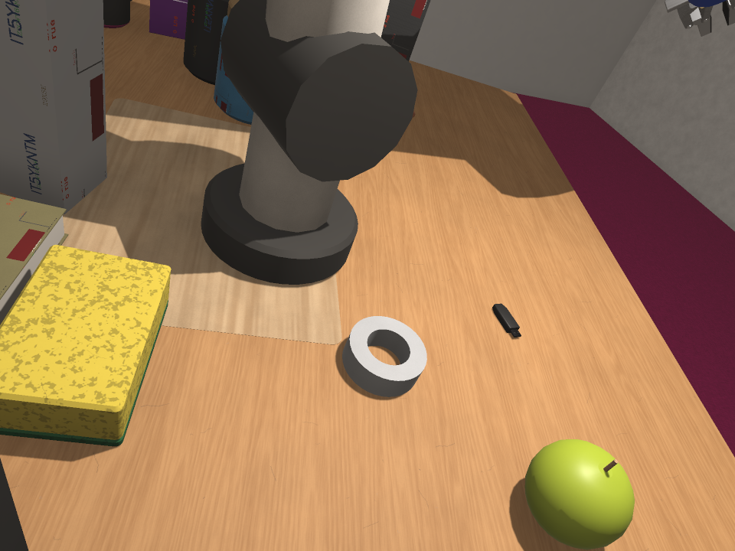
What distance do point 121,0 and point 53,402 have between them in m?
0.560

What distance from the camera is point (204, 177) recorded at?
0.471 metres

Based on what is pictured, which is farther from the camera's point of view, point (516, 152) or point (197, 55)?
point (516, 152)

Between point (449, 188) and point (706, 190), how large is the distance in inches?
139.71

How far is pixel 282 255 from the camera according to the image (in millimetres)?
378

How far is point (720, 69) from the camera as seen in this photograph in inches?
130.66

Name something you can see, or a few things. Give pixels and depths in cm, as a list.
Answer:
- sponge (80, 346): 27.0 cm
- plug (506, 320): 44.4 cm

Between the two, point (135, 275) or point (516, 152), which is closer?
point (135, 275)

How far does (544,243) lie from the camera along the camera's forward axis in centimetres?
57.5

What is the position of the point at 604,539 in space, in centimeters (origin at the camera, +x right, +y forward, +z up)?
(13.1, 28.4, -14.5)

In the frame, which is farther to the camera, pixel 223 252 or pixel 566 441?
pixel 223 252

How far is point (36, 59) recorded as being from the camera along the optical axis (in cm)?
31.0

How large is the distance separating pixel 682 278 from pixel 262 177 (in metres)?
2.727

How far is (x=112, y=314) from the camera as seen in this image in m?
0.290

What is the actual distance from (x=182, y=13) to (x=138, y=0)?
0.125 m

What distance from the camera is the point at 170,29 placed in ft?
2.171

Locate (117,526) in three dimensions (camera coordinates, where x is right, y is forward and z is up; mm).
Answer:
(-120, 248, -121)

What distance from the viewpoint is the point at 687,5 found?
1.744ft
